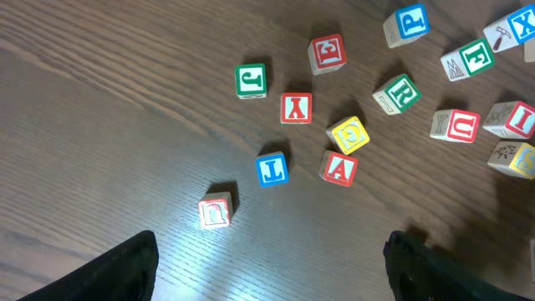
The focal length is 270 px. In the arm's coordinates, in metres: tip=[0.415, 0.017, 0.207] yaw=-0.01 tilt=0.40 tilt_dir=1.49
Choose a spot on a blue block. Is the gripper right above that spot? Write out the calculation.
Blue block: at (272, 168)
Spot straight below the gripper: (262, 174)
Error right in the picture ~ 0.009 m
Error up in the picture ~ 0.006 m
Picture right, in the arm's axes = (cos(yaw), sin(yaw)) = (cos(-0.01), sin(-0.01)) = (1.000, -0.010)
Picture up, in the arm's axes = (-sin(yaw), cos(yaw)) = (0.010, 1.000)
Move = error right * picture right + error up * picture up = 0.009 * (1.000, -0.010) + 0.006 * (0.010, 1.000) = (0.009, 0.006) m
Goal = tip + move = (0.415, 0.017) + (0.009, 0.006) = (0.424, 0.023) m
Length of the move = sqrt(0.009**2 + 0.006**2) = 0.011 m
Lined up (within 0.02 m)? 0.011 < 0.02, so yes
